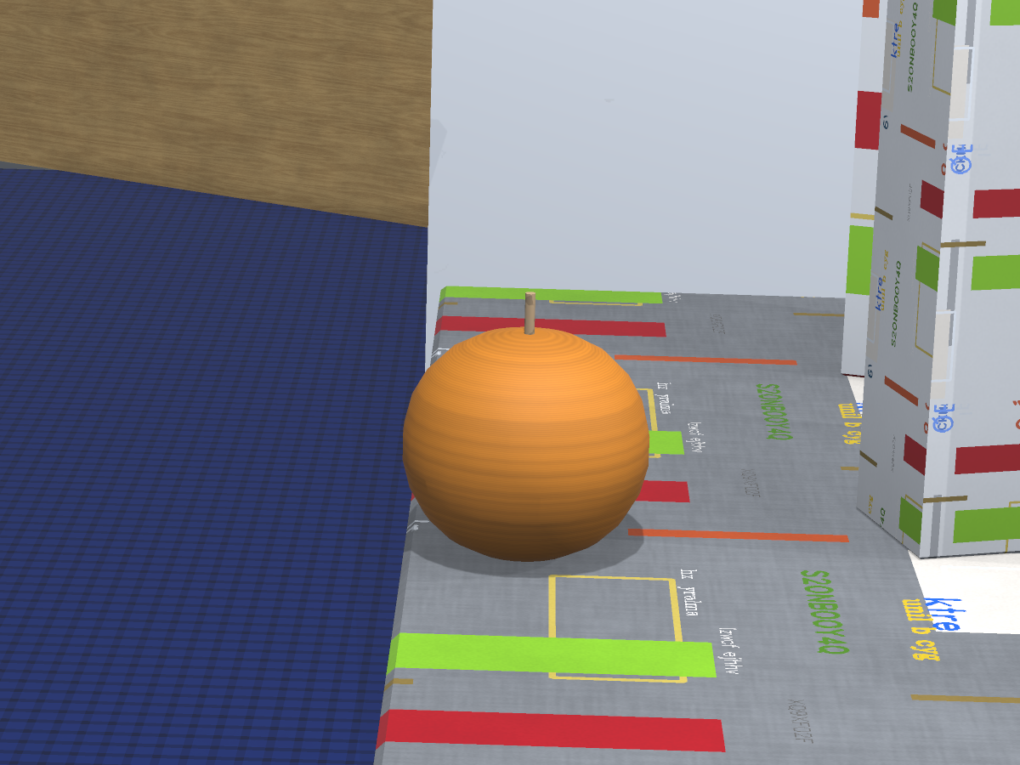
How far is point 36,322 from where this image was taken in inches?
168.16

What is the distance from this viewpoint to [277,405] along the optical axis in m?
3.910

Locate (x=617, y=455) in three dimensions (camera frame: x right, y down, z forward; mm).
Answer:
(26, 17, 735)

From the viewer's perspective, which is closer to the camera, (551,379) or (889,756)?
(889,756)

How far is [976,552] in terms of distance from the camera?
770 mm

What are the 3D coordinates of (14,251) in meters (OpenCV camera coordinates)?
(-0.754, -0.200, 4.676)

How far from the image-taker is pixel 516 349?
73.9cm

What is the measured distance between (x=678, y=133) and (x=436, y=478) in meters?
0.462

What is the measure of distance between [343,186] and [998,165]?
4.257 meters

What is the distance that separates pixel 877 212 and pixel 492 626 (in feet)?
0.510

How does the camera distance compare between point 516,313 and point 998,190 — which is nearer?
point 998,190

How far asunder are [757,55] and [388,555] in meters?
2.224

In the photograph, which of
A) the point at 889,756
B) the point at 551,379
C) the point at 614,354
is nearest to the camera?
the point at 889,756

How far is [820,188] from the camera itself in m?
1.181

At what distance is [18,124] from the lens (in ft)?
17.315

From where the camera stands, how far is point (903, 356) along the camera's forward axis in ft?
2.523

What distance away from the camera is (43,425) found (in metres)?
3.794

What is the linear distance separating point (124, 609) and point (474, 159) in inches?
80.80

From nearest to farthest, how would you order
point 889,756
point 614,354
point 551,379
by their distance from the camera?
1. point 889,756
2. point 551,379
3. point 614,354

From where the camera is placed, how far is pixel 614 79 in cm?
117.0

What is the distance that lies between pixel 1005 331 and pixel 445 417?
5.53 inches

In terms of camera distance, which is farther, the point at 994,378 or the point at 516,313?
the point at 516,313

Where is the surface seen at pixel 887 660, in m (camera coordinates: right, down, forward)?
(0.086, 0.063, 0.698)
